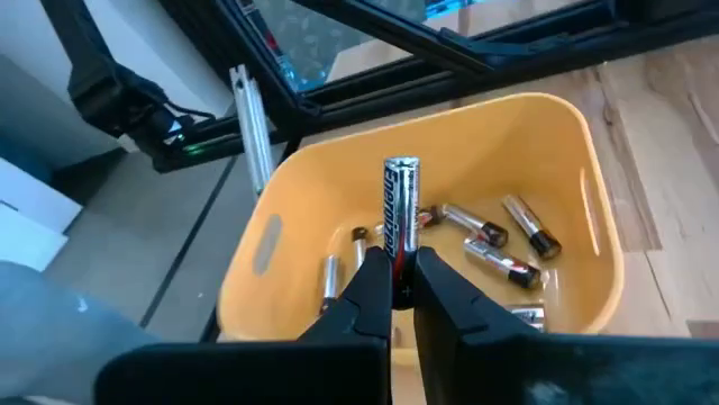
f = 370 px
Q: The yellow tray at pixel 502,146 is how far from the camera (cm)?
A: From where the picture was taken, the yellow tray at pixel 502,146 is about 23.6 cm away.
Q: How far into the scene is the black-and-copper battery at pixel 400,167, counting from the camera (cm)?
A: The camera sees the black-and-copper battery at pixel 400,167 at a depth of 9.0 cm.
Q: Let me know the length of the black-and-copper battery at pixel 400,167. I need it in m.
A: Physically, the black-and-copper battery at pixel 400,167 is about 0.038 m in length.
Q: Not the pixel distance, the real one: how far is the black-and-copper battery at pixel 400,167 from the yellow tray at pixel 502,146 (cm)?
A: The distance separating the black-and-copper battery at pixel 400,167 and the yellow tray at pixel 502,146 is roughly 16.9 cm.
